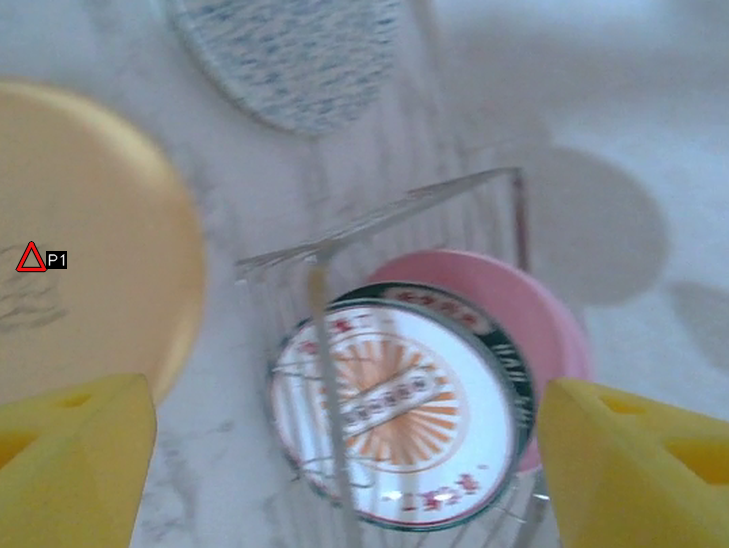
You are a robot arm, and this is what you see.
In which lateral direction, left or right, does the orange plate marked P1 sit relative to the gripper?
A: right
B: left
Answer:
B
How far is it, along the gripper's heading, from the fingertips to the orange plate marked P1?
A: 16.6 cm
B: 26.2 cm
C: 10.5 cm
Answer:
A
